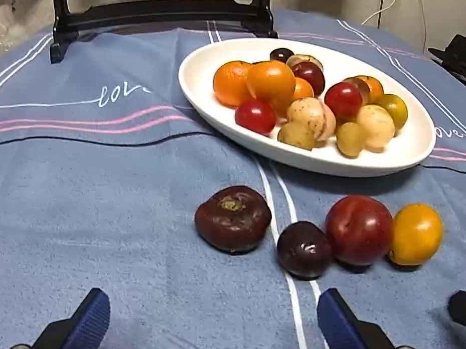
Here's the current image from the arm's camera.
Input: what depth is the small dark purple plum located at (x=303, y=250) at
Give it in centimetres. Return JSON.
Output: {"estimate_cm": 15.3}
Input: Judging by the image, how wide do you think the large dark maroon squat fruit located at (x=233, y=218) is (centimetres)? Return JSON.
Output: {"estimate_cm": 4.2}
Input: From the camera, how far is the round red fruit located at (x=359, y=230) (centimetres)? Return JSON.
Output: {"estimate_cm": 14.9}
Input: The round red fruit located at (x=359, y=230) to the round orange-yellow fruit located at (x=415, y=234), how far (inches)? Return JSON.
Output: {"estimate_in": 1.6}
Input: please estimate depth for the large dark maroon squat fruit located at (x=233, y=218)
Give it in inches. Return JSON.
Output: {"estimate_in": 6.5}
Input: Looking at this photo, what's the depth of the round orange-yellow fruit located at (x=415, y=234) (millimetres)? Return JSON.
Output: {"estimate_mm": 152}
